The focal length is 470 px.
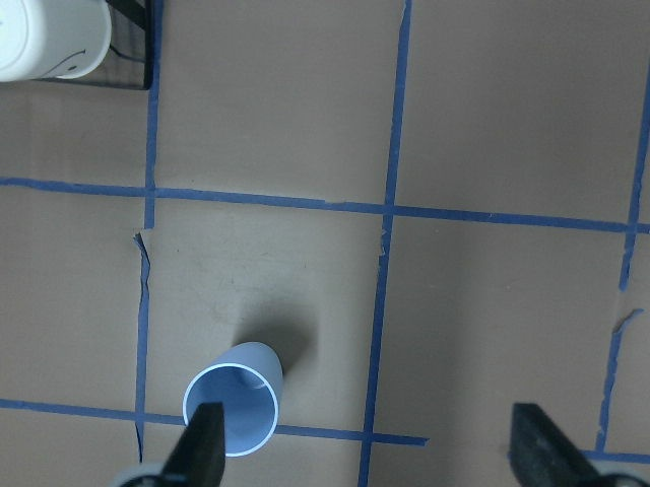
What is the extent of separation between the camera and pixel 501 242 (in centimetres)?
46.8

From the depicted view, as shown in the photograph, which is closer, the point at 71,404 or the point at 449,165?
the point at 449,165

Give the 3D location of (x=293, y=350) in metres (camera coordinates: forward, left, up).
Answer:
(0.484, 0.036, -0.108)

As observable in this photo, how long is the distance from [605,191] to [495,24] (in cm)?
19.4

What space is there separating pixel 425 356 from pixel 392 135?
225 millimetres

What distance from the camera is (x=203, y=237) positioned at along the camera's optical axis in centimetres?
47.6

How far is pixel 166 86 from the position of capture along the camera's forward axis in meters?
0.463

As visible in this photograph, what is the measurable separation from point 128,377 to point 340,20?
41.9cm

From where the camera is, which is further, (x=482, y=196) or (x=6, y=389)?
(x=6, y=389)

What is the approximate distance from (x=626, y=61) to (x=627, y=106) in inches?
1.67

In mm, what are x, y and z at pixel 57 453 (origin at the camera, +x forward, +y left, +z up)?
(500, 288, -222)

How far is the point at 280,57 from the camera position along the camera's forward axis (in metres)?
0.458

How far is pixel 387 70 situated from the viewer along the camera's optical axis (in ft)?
1.498

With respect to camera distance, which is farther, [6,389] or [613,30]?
[6,389]

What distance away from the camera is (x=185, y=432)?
12.7 centimetres

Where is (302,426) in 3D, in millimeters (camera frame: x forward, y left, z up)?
(491, 27, -189)

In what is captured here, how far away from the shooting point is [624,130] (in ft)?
1.495

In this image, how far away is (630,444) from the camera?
0.482 metres

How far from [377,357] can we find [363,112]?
247 mm

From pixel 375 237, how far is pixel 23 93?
378 mm

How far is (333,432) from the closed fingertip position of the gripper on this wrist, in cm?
35.8

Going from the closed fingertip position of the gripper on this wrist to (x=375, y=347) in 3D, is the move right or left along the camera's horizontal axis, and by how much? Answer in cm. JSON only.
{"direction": "right", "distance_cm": 3.6}

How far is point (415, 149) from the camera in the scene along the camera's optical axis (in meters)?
0.462

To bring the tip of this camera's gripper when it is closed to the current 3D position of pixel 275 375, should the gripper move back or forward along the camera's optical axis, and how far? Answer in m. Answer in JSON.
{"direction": "forward", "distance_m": 0.273}

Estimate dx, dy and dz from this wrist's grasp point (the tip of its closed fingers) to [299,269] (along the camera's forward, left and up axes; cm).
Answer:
(31.6, 4.1, 3.3)
